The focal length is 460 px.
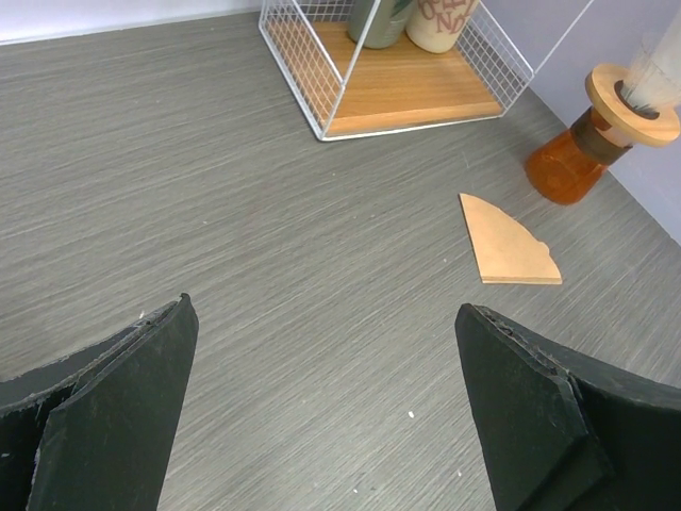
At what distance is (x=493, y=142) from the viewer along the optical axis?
0.631m

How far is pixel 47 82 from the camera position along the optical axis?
17.60 inches

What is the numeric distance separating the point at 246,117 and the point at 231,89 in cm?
4.3

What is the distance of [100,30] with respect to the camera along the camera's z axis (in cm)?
50.2

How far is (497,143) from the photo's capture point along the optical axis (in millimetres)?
633

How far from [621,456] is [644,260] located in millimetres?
658

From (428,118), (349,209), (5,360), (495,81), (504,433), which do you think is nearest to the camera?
(504,433)

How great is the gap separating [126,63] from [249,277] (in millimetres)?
281

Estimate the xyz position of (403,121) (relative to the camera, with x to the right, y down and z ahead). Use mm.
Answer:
(79, -166, 573)

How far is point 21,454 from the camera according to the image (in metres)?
0.065

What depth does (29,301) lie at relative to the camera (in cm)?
34.5

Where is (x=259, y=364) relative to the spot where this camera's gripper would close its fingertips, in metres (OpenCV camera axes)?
(-0.063, 0.071, 0.230)

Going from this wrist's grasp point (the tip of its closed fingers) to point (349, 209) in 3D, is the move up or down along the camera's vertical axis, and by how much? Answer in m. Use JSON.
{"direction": "up", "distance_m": 0.068}

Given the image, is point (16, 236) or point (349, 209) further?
point (349, 209)

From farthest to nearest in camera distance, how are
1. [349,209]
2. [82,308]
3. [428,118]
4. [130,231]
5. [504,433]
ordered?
[428,118], [349,209], [130,231], [82,308], [504,433]

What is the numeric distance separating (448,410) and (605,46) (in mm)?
583

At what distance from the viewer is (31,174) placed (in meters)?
0.396

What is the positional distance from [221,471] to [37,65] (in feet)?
1.396

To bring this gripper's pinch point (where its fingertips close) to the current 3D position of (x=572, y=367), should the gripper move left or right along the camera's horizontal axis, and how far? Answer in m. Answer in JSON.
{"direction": "right", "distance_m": 0.049}

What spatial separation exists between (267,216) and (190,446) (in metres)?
0.217

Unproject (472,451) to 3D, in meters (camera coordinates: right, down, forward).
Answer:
(0.116, 0.172, 0.402)

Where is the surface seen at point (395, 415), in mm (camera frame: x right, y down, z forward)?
(47, 138, 395)

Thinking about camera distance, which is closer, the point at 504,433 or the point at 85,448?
the point at 85,448

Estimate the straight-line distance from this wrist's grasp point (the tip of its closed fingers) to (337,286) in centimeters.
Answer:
29.0

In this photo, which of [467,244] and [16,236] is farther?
[467,244]

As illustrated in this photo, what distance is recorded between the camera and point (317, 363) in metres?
0.396

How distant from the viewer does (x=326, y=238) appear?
0.462m
